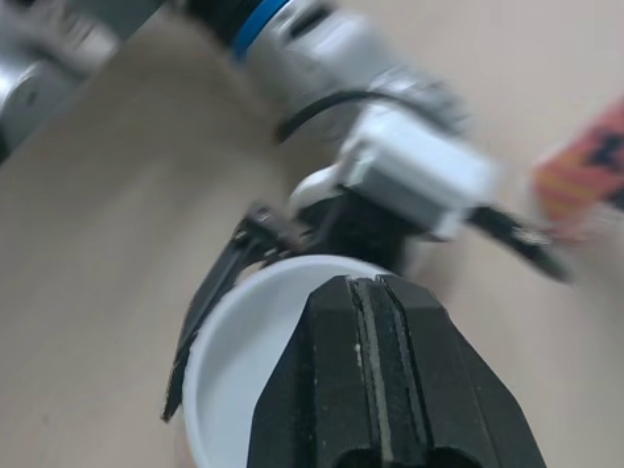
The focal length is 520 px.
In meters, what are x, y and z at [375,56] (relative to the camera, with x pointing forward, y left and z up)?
(0.254, -0.031, 0.087)

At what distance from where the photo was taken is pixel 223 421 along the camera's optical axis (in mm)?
111

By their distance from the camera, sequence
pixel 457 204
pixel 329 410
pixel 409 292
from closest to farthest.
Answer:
pixel 329 410
pixel 409 292
pixel 457 204

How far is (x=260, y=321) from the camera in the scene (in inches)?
4.57

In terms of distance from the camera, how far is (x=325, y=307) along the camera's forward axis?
75 millimetres

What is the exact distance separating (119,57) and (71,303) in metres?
0.15

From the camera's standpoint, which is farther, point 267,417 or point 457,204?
point 457,204

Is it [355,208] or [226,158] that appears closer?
[355,208]

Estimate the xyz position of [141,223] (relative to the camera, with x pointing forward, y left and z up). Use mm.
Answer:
(266, 88, 5)

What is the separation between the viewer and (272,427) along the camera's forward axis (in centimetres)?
6.2

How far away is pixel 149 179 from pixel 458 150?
169 millimetres

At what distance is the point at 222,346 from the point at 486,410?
0.218 ft

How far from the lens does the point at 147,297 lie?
0.824 ft

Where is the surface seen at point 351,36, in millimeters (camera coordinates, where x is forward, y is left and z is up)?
(248, -19, 95)

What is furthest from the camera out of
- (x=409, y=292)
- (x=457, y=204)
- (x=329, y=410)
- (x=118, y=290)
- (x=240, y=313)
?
(x=118, y=290)

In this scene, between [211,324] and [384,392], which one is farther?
[211,324]

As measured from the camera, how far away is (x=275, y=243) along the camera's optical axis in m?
0.19

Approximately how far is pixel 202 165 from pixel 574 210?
0.755 feet

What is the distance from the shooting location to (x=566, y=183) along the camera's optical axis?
1.058 feet

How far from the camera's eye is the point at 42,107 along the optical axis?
0.963 ft

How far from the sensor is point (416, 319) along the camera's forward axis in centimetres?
7.3

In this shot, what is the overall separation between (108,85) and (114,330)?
14.6 centimetres

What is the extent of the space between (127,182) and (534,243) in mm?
202
